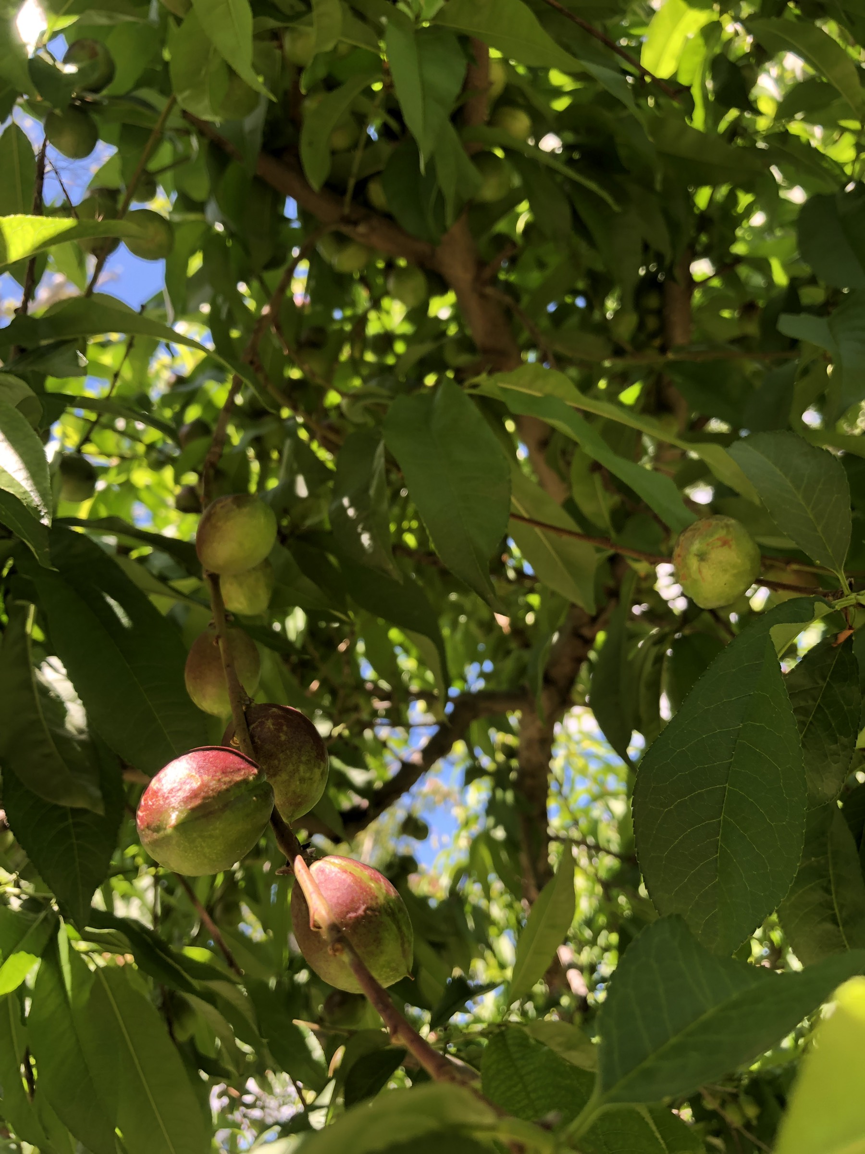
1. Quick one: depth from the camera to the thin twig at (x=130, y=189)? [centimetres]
70.3 centimetres
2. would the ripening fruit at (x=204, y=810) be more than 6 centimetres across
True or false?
False
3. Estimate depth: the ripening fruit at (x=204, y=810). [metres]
0.403 metres
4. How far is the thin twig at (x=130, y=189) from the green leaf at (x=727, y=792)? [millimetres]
439 millimetres
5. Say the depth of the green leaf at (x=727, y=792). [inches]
17.9 inches
